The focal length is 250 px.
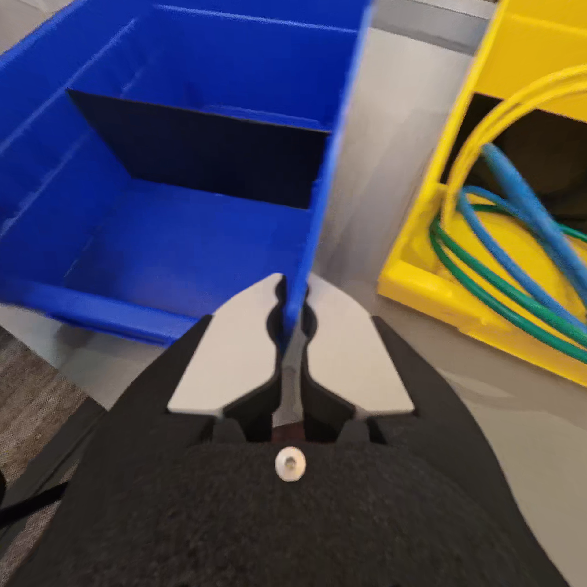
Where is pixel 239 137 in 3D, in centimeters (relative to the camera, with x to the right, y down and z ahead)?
(-4.0, -11.4, 18.1)

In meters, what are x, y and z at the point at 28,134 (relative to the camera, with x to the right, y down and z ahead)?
(-0.180, -0.108, 0.167)

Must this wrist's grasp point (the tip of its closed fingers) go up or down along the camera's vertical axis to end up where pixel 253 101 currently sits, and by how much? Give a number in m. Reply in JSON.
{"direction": "up", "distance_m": 0.206}

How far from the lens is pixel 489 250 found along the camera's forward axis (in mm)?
139

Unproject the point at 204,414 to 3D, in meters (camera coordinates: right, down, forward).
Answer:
(-0.022, 0.030, 0.062)

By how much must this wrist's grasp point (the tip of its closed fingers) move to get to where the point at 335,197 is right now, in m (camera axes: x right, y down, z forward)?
(0.042, -0.086, 0.100)

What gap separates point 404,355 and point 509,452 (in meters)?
0.154

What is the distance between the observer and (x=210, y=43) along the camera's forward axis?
9.37 inches

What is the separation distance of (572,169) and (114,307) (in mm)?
332

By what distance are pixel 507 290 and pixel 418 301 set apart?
0.146 feet

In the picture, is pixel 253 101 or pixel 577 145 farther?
pixel 253 101

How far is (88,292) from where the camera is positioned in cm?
19.8

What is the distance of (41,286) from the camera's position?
144 mm

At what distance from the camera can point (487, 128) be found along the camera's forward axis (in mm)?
174

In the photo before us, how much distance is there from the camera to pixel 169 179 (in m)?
0.236

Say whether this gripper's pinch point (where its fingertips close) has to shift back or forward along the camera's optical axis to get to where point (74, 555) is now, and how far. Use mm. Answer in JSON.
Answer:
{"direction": "back", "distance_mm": 105}

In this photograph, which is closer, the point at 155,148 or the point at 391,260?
the point at 391,260

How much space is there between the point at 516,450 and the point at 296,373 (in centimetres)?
14.9

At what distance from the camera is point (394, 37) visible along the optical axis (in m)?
0.364

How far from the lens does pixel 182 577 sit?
3.7cm

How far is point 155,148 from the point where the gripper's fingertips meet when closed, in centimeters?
17.2

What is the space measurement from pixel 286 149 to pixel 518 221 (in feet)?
0.738

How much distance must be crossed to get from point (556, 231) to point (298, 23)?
0.258m

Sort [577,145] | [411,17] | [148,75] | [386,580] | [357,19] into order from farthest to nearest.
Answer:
1. [411,17]
2. [148,75]
3. [357,19]
4. [577,145]
5. [386,580]

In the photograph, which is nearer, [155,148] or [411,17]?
[155,148]

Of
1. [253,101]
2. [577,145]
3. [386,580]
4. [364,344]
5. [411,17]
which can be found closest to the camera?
[386,580]

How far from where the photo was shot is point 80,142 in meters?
0.197
